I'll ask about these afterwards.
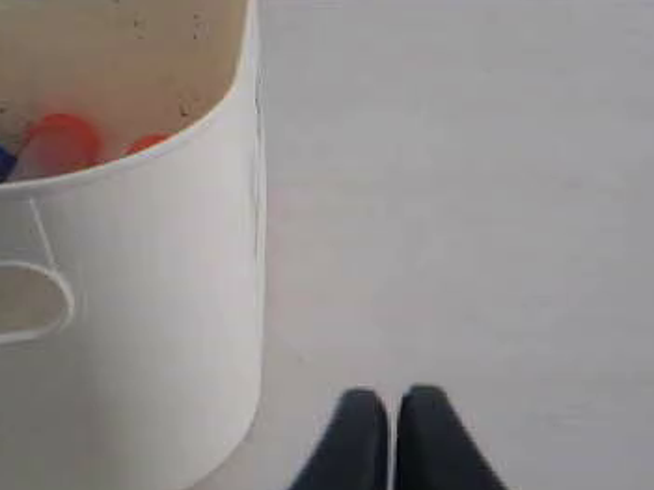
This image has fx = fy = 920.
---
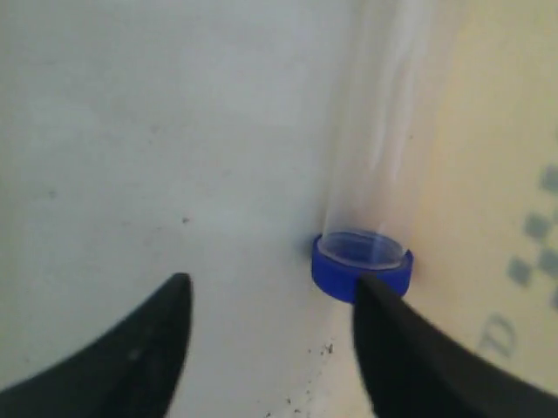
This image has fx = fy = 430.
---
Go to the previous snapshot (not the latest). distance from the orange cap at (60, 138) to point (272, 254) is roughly 13.4 cm
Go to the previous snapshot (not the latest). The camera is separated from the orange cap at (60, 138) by 47.6 cm.
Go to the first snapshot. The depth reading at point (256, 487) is 32.5 cm.
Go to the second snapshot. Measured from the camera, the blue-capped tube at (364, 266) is 14.7 cm away.
